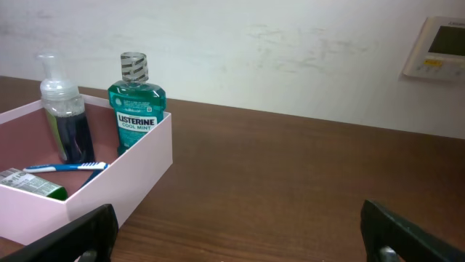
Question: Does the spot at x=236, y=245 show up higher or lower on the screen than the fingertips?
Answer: lower

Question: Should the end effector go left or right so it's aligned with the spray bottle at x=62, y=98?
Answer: left

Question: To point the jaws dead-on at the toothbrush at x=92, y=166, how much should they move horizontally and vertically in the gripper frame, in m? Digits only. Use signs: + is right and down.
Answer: [-0.204, 0.121]

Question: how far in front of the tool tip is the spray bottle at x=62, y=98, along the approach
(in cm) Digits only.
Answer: 22.4

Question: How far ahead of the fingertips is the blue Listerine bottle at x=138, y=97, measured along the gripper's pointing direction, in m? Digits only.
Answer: 0.227

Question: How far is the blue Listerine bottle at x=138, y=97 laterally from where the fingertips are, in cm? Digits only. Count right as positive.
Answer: -12.3

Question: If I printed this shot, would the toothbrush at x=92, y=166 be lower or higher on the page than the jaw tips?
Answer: higher

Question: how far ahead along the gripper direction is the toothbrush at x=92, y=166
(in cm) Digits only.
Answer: 21.9

